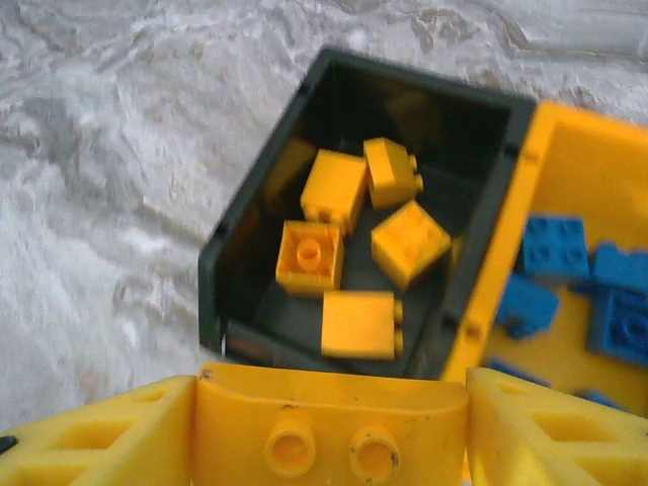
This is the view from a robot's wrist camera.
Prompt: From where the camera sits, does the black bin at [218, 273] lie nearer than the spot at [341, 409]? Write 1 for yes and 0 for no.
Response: 0

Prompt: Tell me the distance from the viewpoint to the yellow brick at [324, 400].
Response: 7.7 cm.

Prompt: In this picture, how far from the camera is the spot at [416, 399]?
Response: 8.1 cm.

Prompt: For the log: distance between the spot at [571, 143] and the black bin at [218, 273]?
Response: 18.7 cm.

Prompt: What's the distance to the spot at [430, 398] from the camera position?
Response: 8.2 cm.

